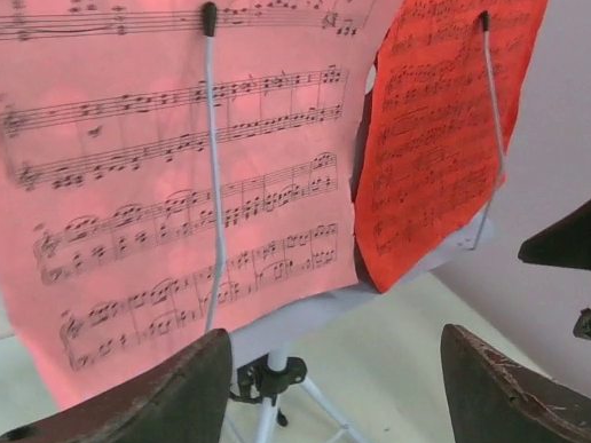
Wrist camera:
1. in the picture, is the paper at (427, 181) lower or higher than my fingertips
higher
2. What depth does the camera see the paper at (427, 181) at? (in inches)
15.1
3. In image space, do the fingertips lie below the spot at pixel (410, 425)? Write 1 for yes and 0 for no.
0
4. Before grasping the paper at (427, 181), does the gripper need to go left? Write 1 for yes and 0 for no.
0
